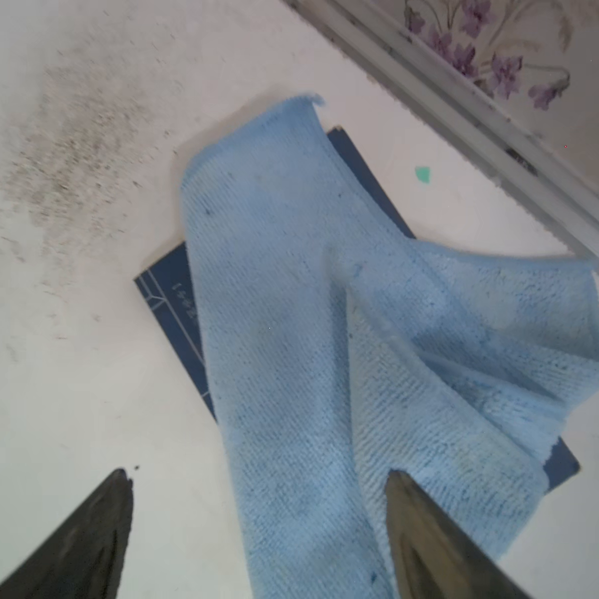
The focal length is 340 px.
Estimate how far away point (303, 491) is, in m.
0.156
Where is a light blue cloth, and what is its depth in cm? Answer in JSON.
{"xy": [398, 352], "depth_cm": 14.2}
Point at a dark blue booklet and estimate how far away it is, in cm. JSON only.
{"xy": [165, 283], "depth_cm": 17.9}
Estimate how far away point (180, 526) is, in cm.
17.3
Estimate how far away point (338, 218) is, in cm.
16.9
